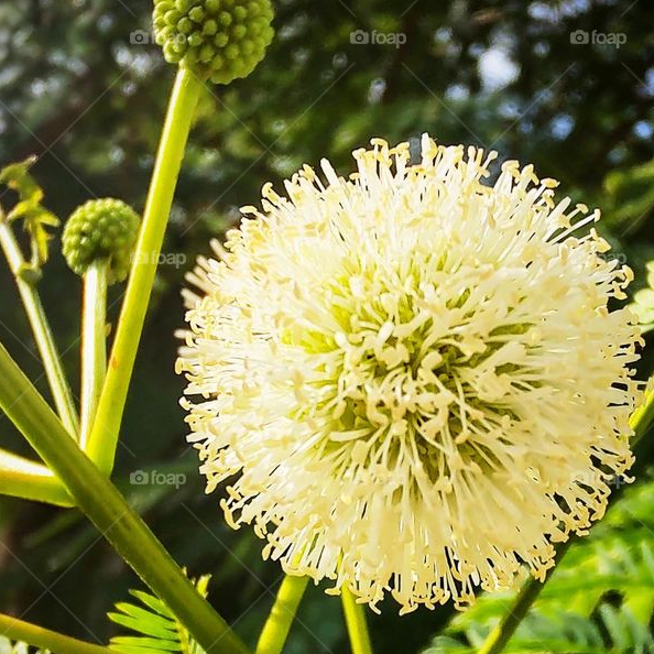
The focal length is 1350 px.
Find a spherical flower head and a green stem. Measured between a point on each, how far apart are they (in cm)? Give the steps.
Spherical flower head: pixel (411, 373), depth ≈ 6.5 cm
Green stem: pixel (143, 268), depth ≈ 6.8 cm
Difference in the image plane ≈ 1.4 cm
Depth difference = 6.8 − 6.5 = 0.3 cm
Straight-line distance = √(difference in the image plane² + depth difference²) = √(1.4² + 0.3²) = 1.4 cm
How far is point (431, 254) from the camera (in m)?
0.065
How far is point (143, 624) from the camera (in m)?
0.067
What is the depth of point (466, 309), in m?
0.065
